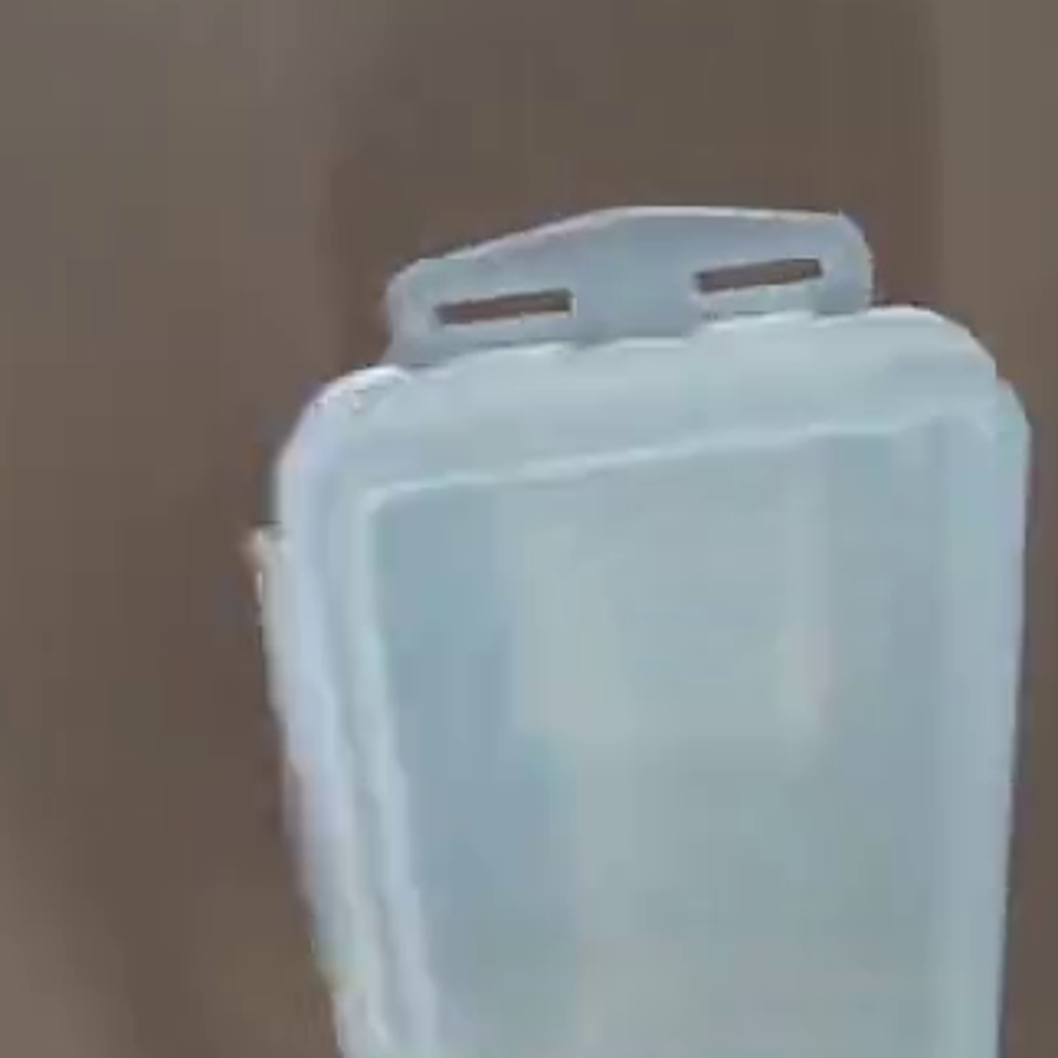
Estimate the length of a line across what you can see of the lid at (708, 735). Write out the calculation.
True size ≈ 16.5 cm
Endpoints: (286, 735), (1010, 735)
Size in the image = 1010 − 286 = 724 px
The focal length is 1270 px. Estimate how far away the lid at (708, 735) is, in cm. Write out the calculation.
Distance = focal length × true size / size in the image = 1270 × 16.5 / 724 = 28.9 cm
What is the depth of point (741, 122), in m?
0.343
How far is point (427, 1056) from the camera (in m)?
0.323
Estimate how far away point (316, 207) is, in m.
0.352
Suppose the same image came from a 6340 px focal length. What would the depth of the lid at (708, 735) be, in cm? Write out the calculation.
Distance = focal length × true size / size in the image = 6340 × 16.5 / 724 = 144.5 cm
